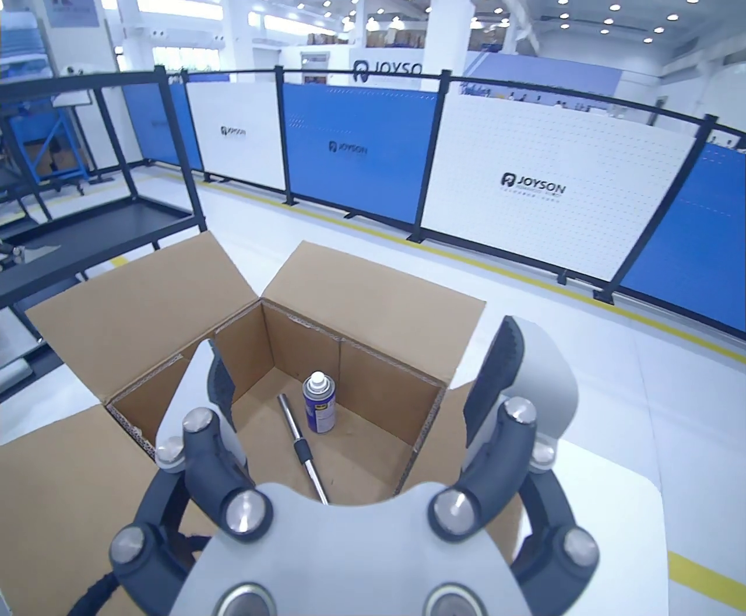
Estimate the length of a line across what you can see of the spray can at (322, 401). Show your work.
Actual span ~ 3.9 cm
Edges: (304, 403), (336, 401)
Apparent span = sqrt((336 - 304)**2 + (403 - 401)**2) = 32 px
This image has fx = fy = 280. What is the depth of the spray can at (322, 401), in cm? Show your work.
Distance = focal length * actual span / apparent span = 280 * 3.9 / 32 = 34.1 cm
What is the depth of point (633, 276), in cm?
179.5
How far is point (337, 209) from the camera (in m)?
2.770
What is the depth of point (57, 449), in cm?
23.0
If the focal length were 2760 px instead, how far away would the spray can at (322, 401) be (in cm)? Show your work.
Distance = focal length * actual span / apparent span = 2760 * 3.9 / 32 = 336.4 cm
